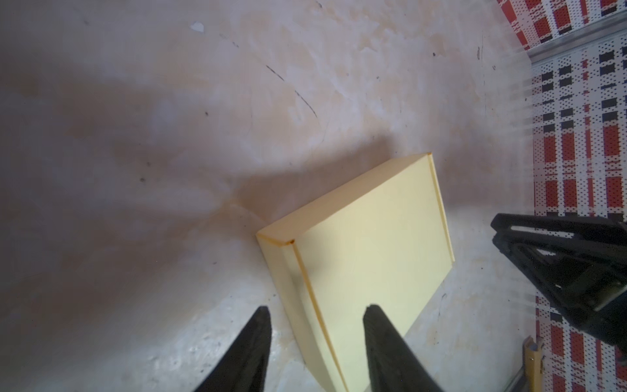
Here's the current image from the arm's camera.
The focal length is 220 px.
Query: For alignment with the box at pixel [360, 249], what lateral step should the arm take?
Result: Close to 27 mm to the right.
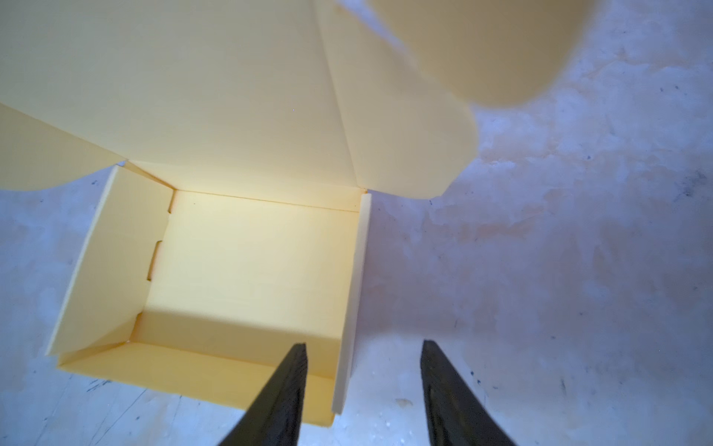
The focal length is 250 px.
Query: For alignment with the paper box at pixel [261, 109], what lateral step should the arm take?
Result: Close to 27 mm to the left.
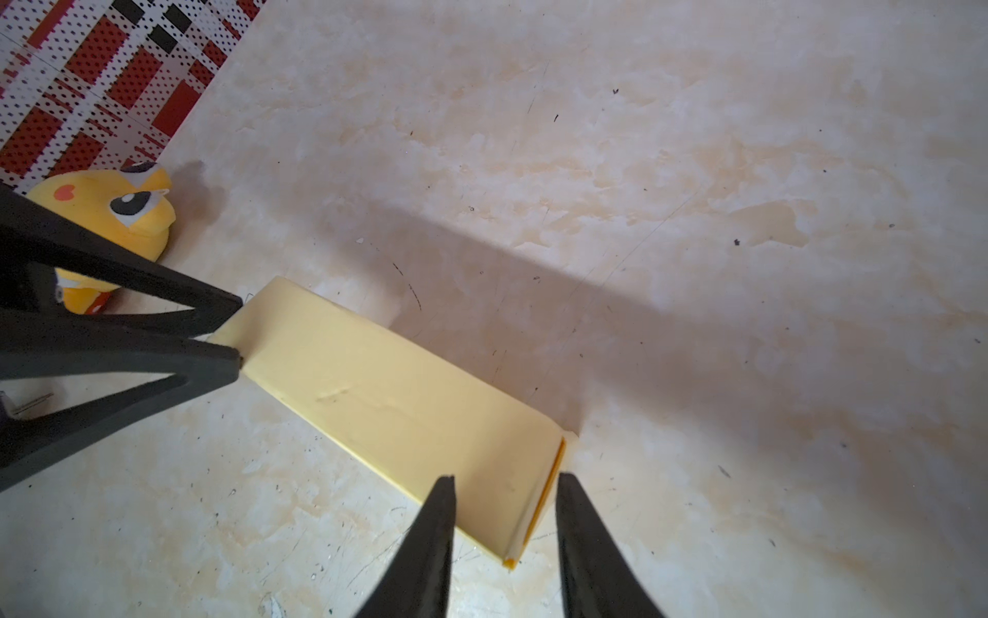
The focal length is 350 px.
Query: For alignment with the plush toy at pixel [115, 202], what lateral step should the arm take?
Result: Close to 331 mm to the left.
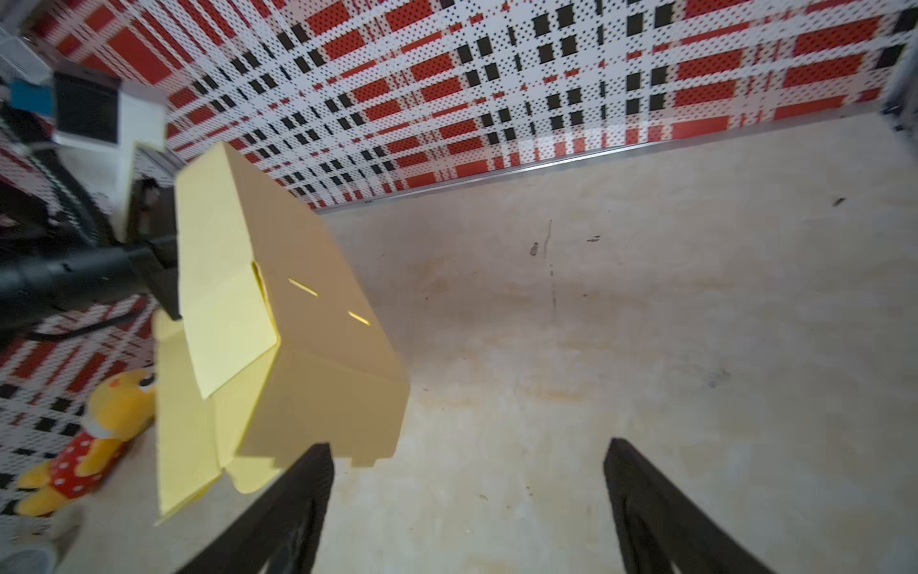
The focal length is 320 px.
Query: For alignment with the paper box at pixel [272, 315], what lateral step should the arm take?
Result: Close to 79 mm to the left.
